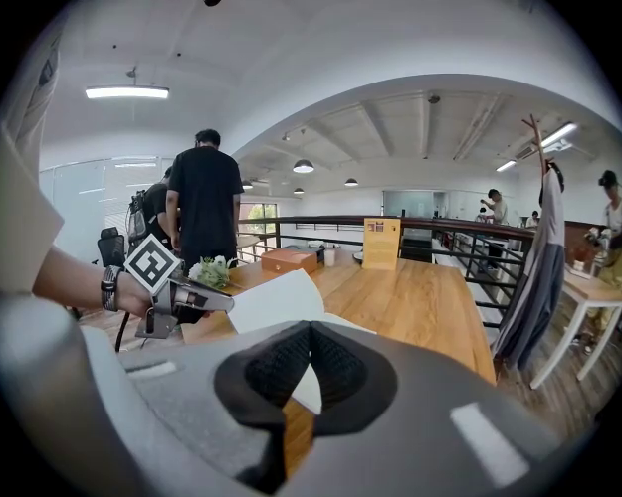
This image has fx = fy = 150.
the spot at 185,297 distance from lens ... 7.9 in.
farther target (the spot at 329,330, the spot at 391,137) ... The spot at 391,137.
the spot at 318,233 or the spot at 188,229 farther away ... The spot at 318,233.
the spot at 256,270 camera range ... 27.7 in.
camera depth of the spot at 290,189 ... 267.5 in.
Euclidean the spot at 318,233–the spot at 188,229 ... 259.0 in.
